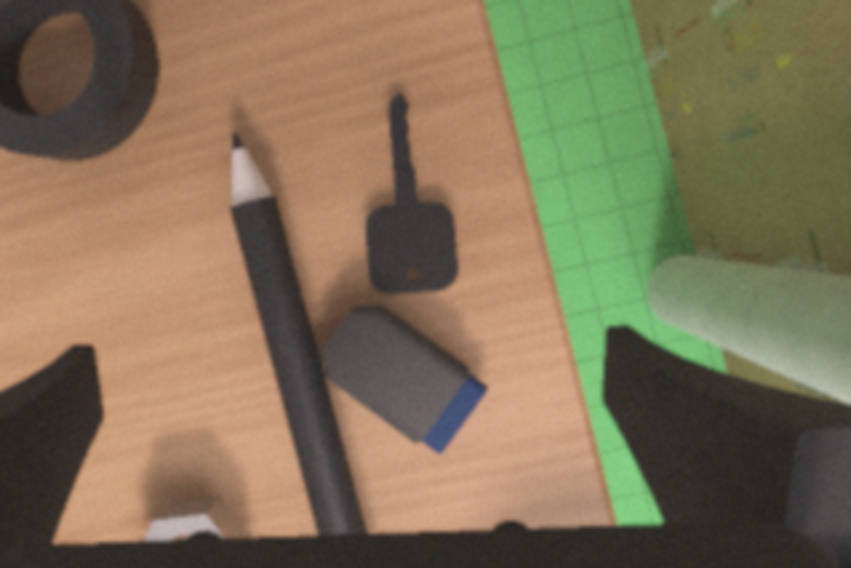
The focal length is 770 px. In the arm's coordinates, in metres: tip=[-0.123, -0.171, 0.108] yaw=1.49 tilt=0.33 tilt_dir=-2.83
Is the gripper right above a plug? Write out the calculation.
Plug: at (401, 374)
Spot straight below the gripper: (370, 340)
Error right in the image ~ 0.008 m
Error up in the image ~ -0.008 m
Image right, in the arm's axes = (cos(yaw), sin(yaw)) = (cos(1.49), sin(1.49)) = (0.081, 0.997)
Image up, in the arm's axes = (-sin(yaw), cos(yaw)) = (-0.997, 0.081)
Move = error right * image right + error up * image up = 0.008 * (0.081, 0.997) + (-0.008) * (-0.997, 0.081) = (0.009, 0.007) m
New position = tip + move = (-0.123, -0.171) + (0.009, 0.007) = (-0.114, -0.164) m
Distance to move = sqrt(0.009**2 + 0.007**2) = 0.011 m
Lined up (within 0.02 m)? 0.011 < 0.02, so yes
